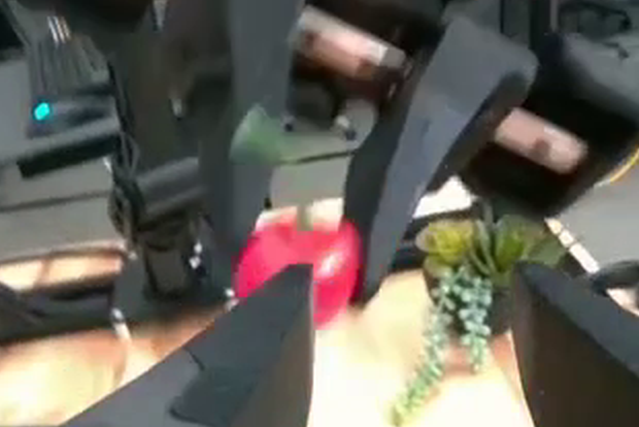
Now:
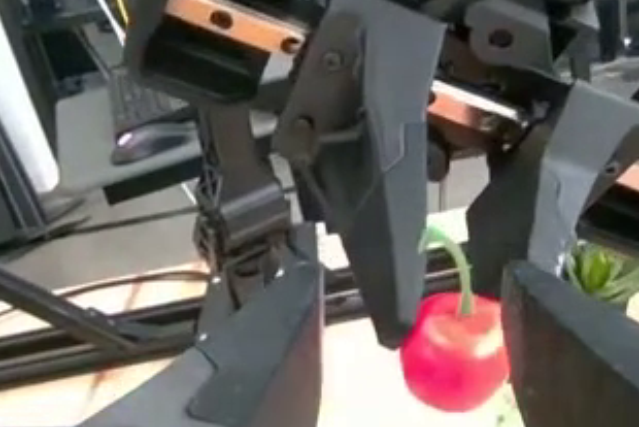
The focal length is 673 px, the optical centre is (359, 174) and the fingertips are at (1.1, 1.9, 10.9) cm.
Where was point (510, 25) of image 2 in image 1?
out of view
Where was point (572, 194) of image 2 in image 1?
[439, 133]
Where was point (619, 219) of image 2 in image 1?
[508, 180]
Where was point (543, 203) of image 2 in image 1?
[407, 138]
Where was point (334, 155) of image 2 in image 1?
[209, 90]
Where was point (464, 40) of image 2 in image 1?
out of view
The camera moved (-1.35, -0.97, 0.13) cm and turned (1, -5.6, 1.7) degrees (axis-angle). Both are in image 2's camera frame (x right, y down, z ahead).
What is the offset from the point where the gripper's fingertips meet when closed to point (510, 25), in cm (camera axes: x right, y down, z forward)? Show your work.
Match in image 1: out of view, so can't triangulate
Depth ≈ 18.3 cm
Right of the camera = (x - centre x) × depth / focal length = (510 - 359) × 18.3 / 673 = 4.1 cm
Down from the camera = (y - centre y) × depth / focal length = (25 - 174) × 18.3 / 673 = -4.1 cm
Offset = (right, down, depth) - fingertips = (4.1, -4.1, 18.3) - (1.1, 1.9, 10.9) = (3.0, -6.0, 7.4) cm
Between the fingers? no
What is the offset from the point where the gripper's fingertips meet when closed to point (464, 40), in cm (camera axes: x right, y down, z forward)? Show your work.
Match in image 1: out of view, so can't triangulate
Depth ≈ 19.0 cm
Right of the camera = (x - centre x) × depth / focal length = (464 - 359) × 19.0 / 673 = 3.0 cm
Down from the camera = (y - centre y) × depth / focal length = (40 - 174) × 19.0 / 673 = -3.8 cm
Offset = (right, down, depth) - fingertips = (3.0, -3.8, 19.0) - (1.1, 1.9, 10.9) = (1.9, -5.7, 8.1) cm
Between the fingers? no
